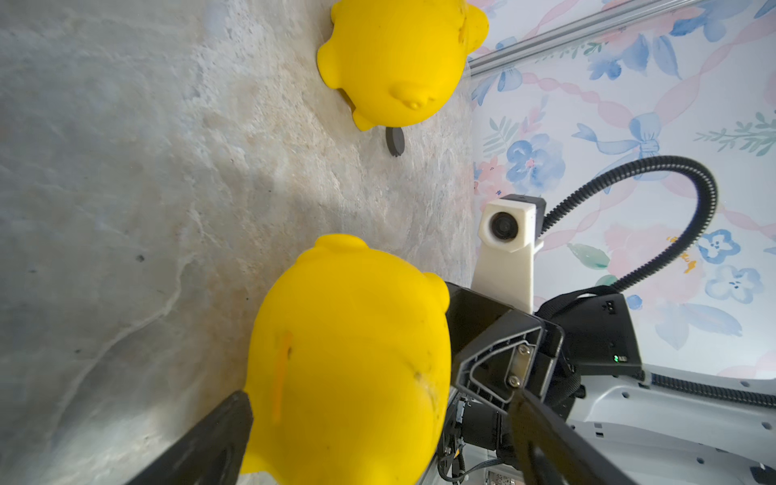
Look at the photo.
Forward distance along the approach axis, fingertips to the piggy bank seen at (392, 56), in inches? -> 5.7 in.
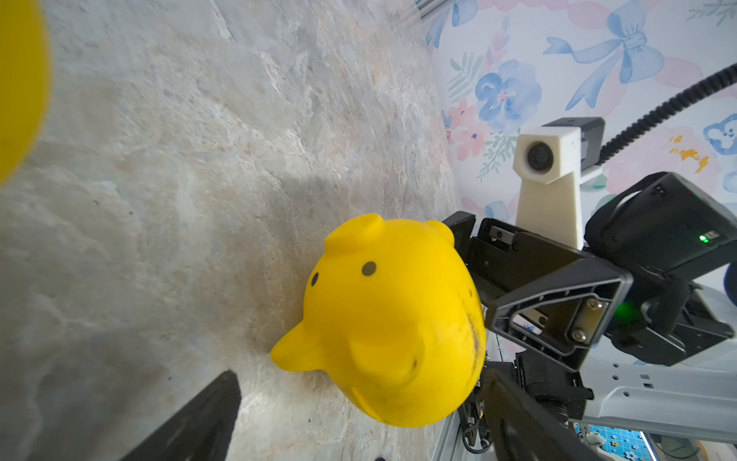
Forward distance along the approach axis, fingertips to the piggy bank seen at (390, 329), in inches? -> 0.7 in.
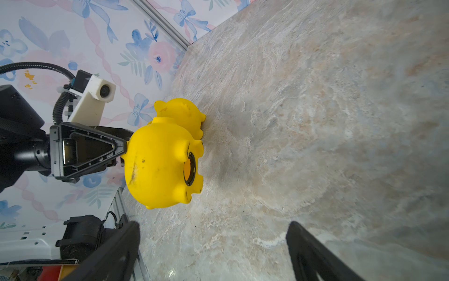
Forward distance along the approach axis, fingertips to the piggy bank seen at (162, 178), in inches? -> 3.3 in.
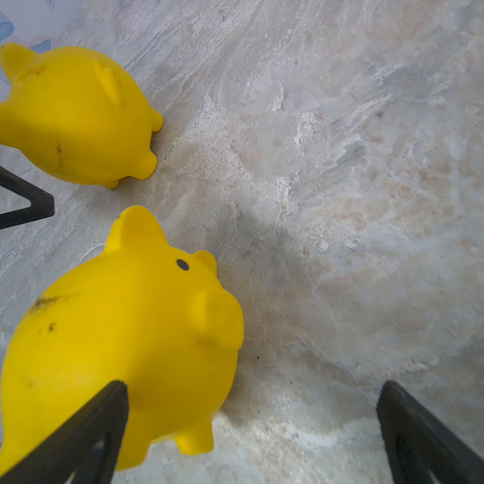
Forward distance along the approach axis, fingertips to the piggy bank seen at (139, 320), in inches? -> 0.8 in.
